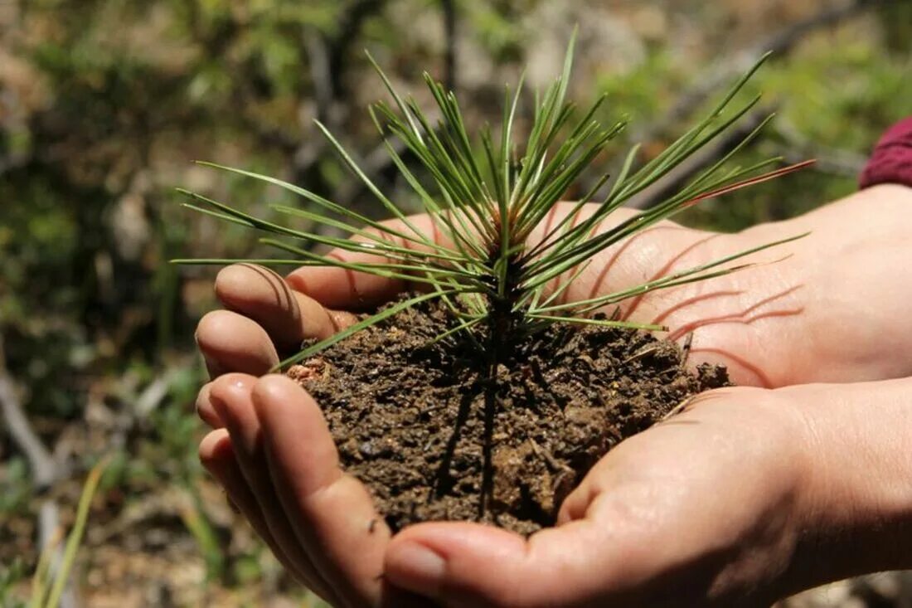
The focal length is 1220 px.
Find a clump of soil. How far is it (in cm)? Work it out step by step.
Location: (518, 409)
Edges: (332, 427), (726, 383)
Size in pixels = √((726 - 332)² + (427 - 383)²) = 396 px
Actual size ≈ 10.0 cm
Depth = focal length × actual size / size in pixels = 1220 × 10.0 / 396 = 30.8 cm
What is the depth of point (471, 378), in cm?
31.6
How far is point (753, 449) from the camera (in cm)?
29.5
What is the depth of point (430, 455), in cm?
29.8
